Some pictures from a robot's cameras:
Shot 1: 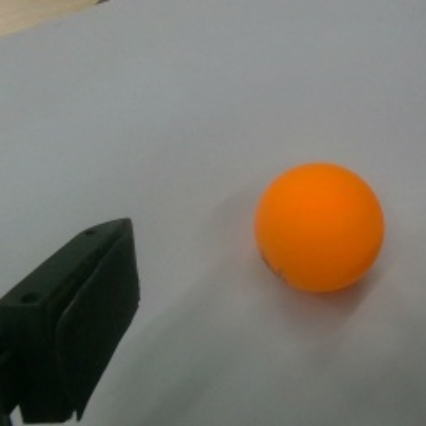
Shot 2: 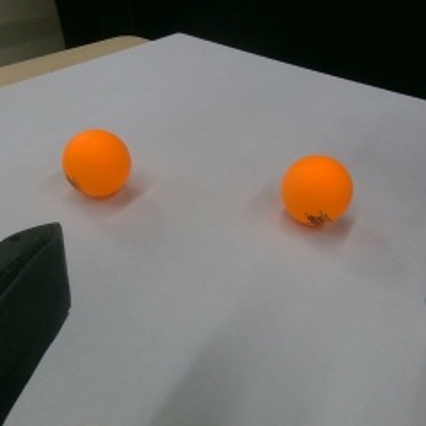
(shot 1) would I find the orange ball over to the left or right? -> right
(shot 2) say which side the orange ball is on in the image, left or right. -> right
